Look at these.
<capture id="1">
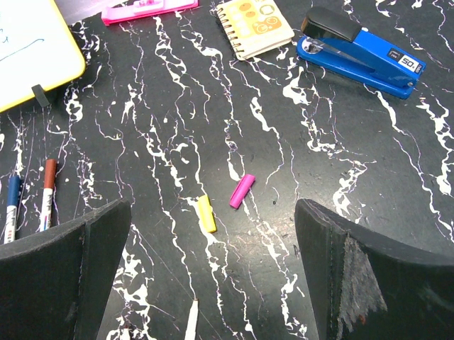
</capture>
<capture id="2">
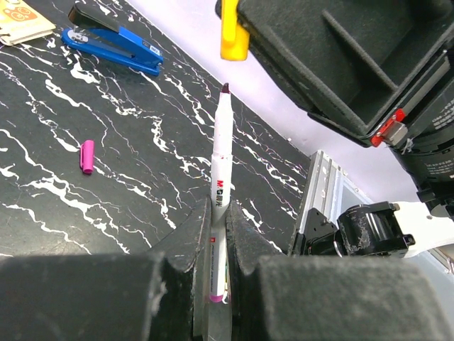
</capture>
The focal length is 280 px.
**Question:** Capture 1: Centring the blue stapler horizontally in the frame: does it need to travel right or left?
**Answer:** left

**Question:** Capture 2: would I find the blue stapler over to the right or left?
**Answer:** left

